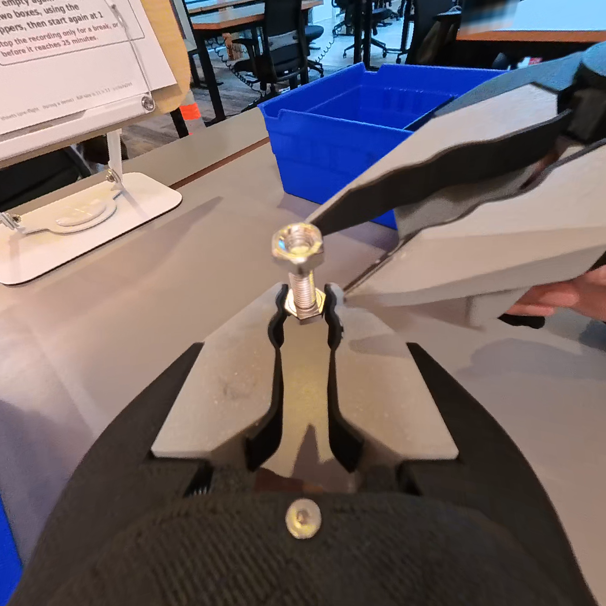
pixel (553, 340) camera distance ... 21.7 centimetres
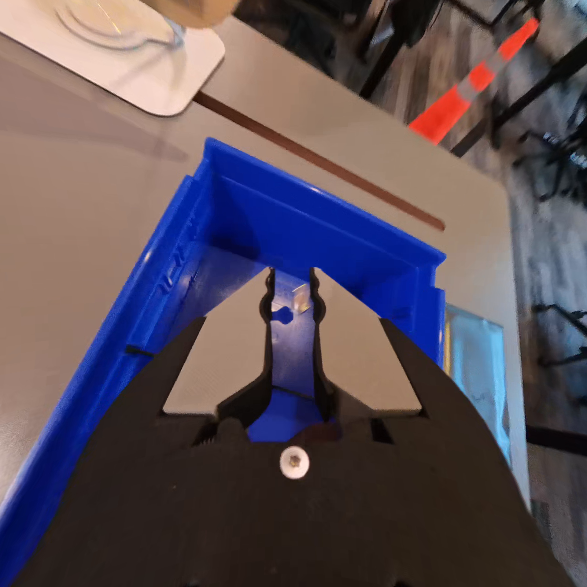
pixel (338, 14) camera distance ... 117.8 centimetres
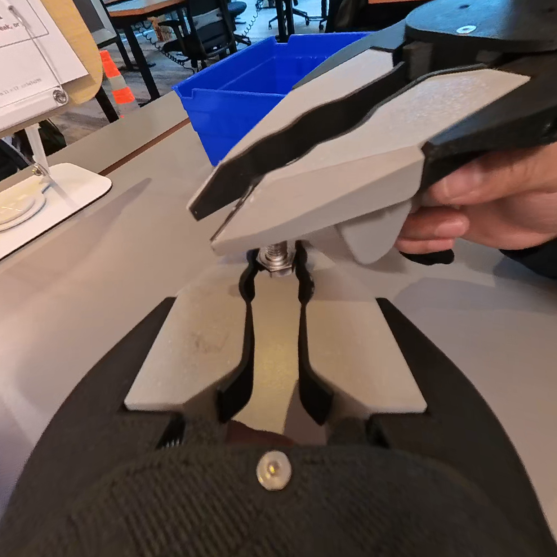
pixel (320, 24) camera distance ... 398.8 centimetres
